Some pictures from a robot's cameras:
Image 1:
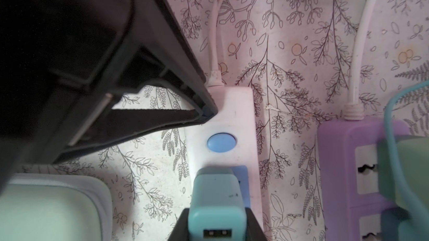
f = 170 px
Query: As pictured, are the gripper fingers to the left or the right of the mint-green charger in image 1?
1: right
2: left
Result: 1
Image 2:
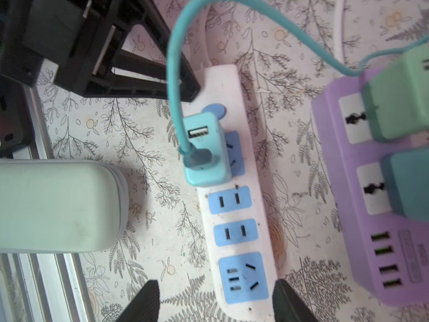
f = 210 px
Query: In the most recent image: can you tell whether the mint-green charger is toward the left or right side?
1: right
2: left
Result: 1
